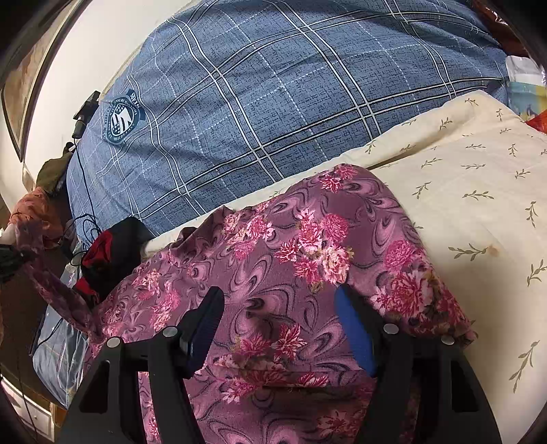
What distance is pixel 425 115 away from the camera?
18.6 cm

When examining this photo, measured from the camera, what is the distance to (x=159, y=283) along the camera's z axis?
9.03 inches

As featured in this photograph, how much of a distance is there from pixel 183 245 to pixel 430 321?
0.249 m

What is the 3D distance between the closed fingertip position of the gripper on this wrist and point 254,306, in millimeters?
20

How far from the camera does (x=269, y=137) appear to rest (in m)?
0.272

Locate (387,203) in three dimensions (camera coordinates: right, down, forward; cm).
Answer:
(8.4, -2.2, 13.9)

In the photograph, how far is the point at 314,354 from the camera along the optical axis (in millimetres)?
100

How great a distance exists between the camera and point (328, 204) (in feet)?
0.520

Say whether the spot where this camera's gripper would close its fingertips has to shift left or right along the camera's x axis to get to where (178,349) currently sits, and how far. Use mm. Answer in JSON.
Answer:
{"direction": "left", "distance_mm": 39}

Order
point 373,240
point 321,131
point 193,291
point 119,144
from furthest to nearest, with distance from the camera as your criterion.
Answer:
1. point 119,144
2. point 321,131
3. point 193,291
4. point 373,240

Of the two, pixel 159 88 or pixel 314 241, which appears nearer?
pixel 314 241

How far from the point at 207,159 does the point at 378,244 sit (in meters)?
0.281

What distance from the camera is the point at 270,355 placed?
11.0 cm

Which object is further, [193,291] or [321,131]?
[321,131]

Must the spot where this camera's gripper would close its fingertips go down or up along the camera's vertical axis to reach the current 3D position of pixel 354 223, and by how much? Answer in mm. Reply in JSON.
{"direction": "up", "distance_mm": 43}

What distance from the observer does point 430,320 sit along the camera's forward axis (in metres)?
0.078

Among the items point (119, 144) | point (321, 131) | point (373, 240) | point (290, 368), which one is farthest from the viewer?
point (119, 144)

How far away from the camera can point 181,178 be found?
1.091 ft

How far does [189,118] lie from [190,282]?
253 mm

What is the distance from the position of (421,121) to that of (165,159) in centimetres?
40.0

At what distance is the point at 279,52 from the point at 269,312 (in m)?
0.309

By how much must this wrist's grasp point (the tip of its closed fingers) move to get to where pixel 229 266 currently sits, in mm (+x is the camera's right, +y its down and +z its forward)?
(-41, -7, 53)

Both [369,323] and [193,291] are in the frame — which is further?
[193,291]

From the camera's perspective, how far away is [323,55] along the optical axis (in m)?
0.200

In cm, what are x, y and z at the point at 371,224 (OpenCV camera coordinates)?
(6.6, -0.6, 13.3)

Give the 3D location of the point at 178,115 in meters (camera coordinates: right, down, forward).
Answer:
(-0.157, -0.192, 0.283)

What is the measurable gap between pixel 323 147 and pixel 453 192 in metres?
0.179
